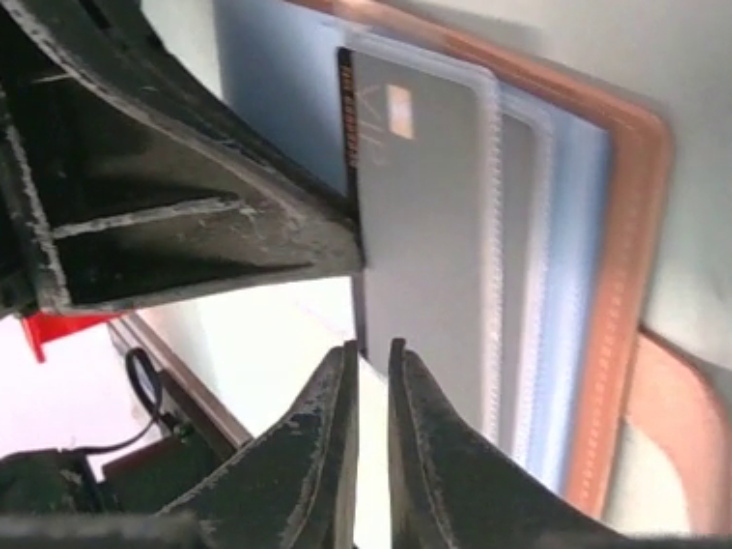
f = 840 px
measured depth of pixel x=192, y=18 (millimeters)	305
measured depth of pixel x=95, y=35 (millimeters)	208
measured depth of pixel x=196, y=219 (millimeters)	218
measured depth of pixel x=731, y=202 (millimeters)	124
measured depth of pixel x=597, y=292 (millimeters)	151
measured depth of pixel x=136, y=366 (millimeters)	583
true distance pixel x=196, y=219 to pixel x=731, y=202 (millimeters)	136
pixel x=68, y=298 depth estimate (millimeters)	221
